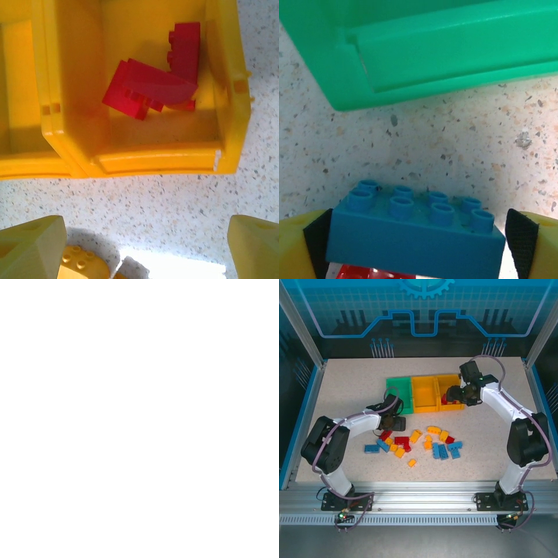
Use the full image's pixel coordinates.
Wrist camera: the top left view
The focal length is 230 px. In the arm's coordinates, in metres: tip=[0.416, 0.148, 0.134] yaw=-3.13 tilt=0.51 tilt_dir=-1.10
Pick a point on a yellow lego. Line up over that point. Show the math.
Yellow lego: at (81, 264)
Where the gripper would land: (177, 178)
Gap right in the picture ≈ -0.088 m
Gap up in the picture ≈ -0.080 m
Picture right, in the arm's axes = (cos(yaw), sin(yaw)) = (cos(-3.13), sin(-3.13)) = (-1.000, -0.012)
Picture up, in the arm's axes = (-sin(yaw), cos(yaw)) = (0.012, -1.000)
Move = gap right · picture right + gap up · picture up = -0.088 · (-1.000, -0.012) + (-0.080) · (0.012, -1.000) = (0.087, 0.081) m
Goal = tip + move = (0.416, 0.148) + (0.087, 0.081) = (0.503, 0.229) m
Distance to move = √(0.087² + 0.081²) = 0.119 m
Lined up already (within 0.02 m)? 0.119 ≥ 0.02, so no
